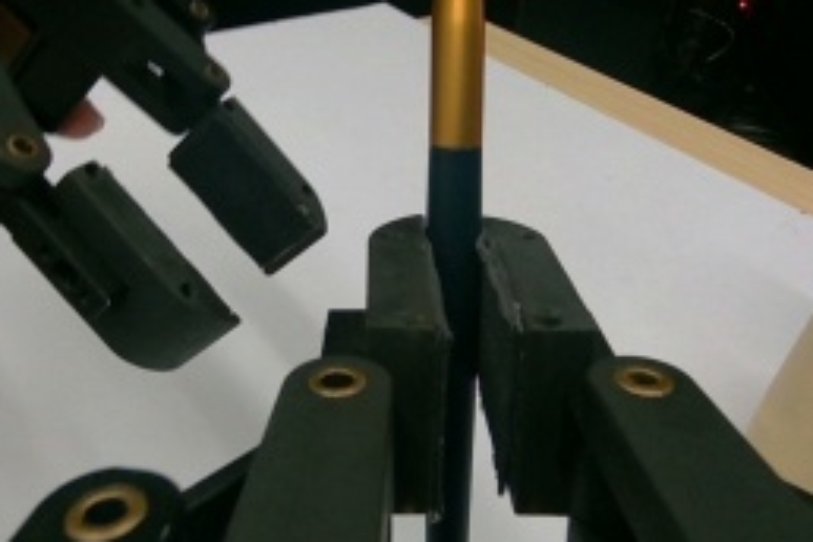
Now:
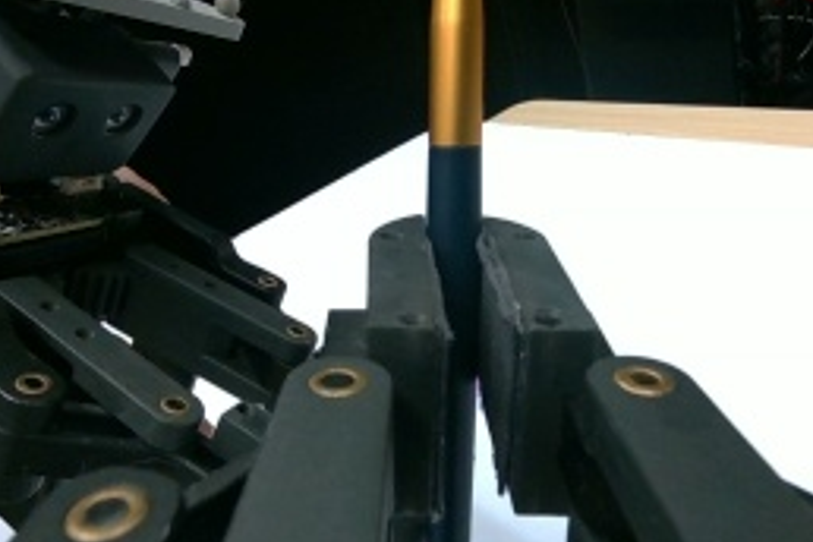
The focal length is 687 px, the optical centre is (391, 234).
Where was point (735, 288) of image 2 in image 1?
[591, 266]
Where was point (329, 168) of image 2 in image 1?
[240, 4]
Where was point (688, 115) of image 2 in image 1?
[603, 86]
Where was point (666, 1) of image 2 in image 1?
out of view
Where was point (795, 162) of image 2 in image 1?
[679, 168]
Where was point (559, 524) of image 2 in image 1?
hidden
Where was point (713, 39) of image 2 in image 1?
[645, 14]
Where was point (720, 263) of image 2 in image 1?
[585, 239]
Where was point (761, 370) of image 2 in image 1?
hidden
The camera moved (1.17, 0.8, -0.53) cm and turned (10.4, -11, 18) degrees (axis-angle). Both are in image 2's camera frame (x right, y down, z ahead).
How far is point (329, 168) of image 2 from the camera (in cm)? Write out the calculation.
In image 1: (240, 4)
Lens distortion: small
Corrected for the turn = (240, 4) rotated by (-10.4, 11, -18) degrees = (335, 173)
Parallax in x = 335 − 329 = 6 px, too small to triangulate
Estimated depth ≈ 141.0 cm
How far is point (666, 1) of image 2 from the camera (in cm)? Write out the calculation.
In image 1: out of view, so can't triangulate
Estimated depth ≈ 149.7 cm
